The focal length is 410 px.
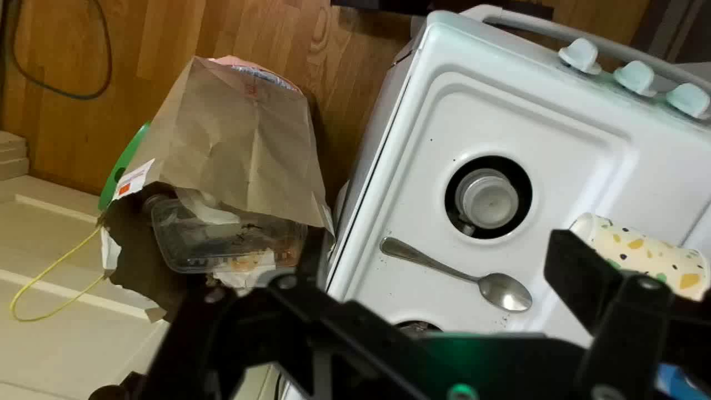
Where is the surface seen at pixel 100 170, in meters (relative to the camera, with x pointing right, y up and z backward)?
(-0.970, 0.115, -1.531)

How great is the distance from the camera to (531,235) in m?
0.489

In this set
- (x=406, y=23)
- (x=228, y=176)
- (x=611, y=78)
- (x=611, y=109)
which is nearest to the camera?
(x=611, y=109)

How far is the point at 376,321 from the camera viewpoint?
9.2 cm

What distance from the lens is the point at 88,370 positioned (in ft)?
2.739

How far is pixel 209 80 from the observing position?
0.725 m

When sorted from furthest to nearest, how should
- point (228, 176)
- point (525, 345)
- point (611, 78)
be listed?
point (228, 176) > point (611, 78) > point (525, 345)

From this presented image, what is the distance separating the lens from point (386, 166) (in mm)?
447

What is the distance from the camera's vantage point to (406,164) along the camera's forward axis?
458 mm

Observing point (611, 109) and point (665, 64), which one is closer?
point (611, 109)

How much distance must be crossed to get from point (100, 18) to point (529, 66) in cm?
149.2

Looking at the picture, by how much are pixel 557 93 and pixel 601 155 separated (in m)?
0.092

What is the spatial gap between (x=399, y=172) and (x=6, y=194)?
1.479 m

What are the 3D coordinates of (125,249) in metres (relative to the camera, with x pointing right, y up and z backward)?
(-0.307, -0.063, -0.537)

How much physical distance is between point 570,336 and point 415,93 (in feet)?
1.165

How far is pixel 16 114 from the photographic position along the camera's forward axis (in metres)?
1.490

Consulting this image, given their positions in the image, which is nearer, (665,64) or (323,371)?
(323,371)

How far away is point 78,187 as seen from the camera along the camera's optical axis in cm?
155.3

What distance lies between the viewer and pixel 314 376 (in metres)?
0.100

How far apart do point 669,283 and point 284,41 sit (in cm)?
128.0

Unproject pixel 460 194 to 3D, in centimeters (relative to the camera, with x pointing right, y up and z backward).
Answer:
(11.9, 0.8, -47.7)

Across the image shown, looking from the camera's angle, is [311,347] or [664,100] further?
[664,100]

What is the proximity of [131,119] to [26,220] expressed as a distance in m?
0.463
